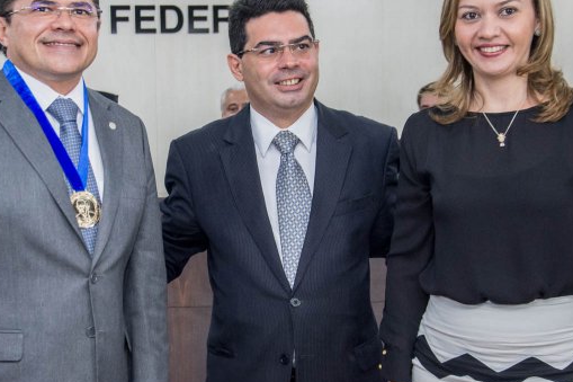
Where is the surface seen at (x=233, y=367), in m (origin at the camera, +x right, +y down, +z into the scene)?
(-0.14, 0.46, 2.35)

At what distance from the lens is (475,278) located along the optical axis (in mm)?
1937

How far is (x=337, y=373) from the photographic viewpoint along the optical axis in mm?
2303

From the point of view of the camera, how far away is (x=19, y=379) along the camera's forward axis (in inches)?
72.5

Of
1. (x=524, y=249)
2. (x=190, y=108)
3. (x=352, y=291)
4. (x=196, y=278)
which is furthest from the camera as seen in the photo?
(x=190, y=108)

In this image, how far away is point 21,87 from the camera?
6.46 feet

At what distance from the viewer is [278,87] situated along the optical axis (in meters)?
2.40

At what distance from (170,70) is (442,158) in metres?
6.47

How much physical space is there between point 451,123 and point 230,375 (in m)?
0.88

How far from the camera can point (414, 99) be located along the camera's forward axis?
330 inches

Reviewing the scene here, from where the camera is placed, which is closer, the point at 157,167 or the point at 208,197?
the point at 208,197

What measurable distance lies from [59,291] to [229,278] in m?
0.58

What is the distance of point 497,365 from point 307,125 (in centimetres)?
85

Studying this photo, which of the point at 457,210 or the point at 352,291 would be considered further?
the point at 352,291

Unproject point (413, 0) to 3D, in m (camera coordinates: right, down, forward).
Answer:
(1.17, -1.75, 8.36)

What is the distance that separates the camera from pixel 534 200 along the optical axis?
190cm

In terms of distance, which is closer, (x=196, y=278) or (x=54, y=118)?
(x=54, y=118)

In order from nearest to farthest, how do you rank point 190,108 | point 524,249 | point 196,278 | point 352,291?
point 524,249 < point 352,291 < point 196,278 < point 190,108

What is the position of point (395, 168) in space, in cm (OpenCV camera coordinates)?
(30, -6, 250)

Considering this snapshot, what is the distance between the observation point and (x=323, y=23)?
27.4ft

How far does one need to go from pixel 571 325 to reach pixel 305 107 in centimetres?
92

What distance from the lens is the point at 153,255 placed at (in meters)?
2.15

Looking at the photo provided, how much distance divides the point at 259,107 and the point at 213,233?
37 centimetres
